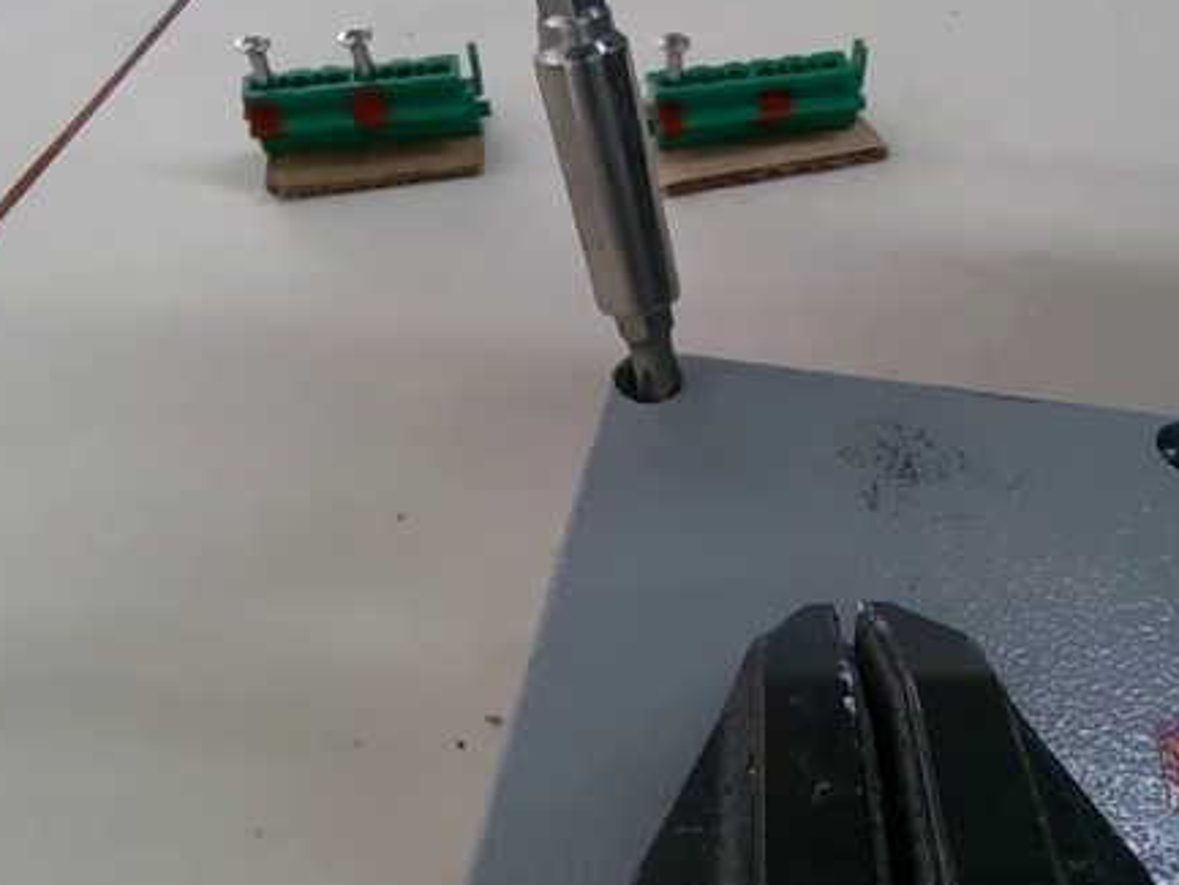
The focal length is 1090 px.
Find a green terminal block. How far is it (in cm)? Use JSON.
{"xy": [780, 93], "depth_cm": 22.8}
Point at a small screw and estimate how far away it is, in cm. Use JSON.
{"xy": [355, 39], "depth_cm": 21.1}
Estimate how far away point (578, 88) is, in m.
0.10
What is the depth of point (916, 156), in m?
0.24
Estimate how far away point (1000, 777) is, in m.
0.07
